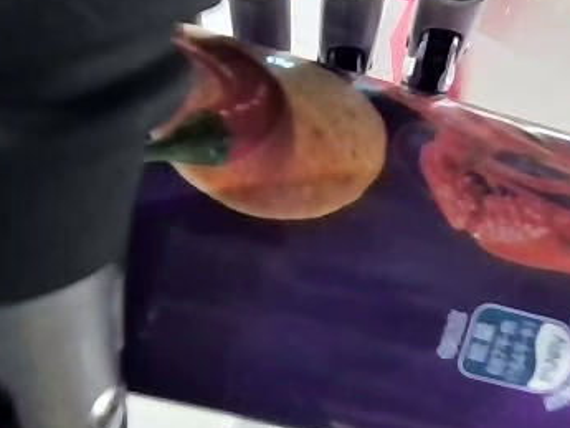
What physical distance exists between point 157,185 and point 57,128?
0.04 meters

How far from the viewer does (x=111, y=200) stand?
6.5 centimetres

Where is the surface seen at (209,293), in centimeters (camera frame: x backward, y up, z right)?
(-9.3, -1.4, -1.4)

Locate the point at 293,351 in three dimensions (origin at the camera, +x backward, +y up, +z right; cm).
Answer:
(-9.1, -2.4, 0.1)

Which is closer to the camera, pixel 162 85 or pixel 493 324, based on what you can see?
pixel 162 85

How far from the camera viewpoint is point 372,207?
9.6 centimetres

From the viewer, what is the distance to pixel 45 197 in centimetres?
5.8

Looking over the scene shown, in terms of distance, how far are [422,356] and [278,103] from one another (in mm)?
54

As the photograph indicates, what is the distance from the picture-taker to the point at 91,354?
3.07 inches

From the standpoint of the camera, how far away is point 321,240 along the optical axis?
0.302 ft

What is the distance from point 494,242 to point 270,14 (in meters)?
0.08

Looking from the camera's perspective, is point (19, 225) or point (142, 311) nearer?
point (19, 225)

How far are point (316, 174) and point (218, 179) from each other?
0.73 inches

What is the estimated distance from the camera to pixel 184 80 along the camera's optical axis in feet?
0.20

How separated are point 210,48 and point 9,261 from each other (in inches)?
2.24

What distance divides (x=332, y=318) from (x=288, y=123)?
0.04 metres

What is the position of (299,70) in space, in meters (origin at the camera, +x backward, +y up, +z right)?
(-0.105, 0.031, 0.003)

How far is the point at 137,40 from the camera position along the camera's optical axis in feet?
0.17

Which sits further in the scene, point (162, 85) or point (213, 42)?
point (213, 42)

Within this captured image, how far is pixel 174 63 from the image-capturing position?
0.06 m

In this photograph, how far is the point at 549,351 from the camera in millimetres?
96
